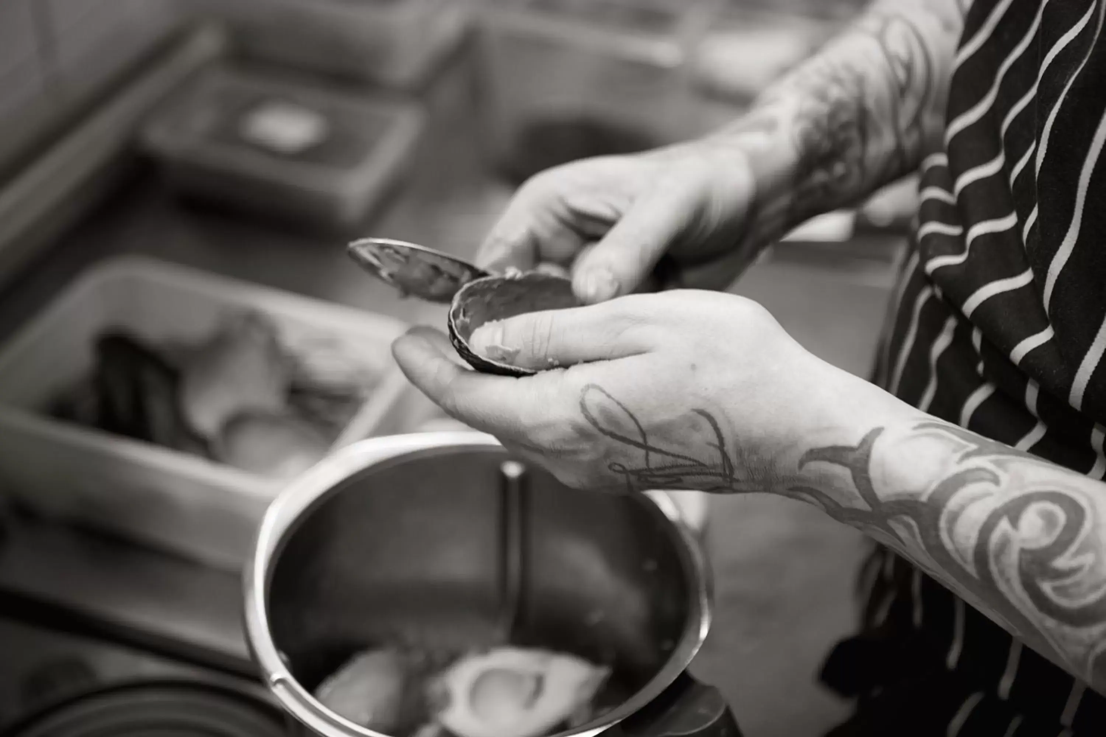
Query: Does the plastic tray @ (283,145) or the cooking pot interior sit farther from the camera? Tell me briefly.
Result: The plastic tray.
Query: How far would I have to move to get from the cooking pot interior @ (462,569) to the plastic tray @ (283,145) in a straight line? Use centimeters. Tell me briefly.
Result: ~35.7cm
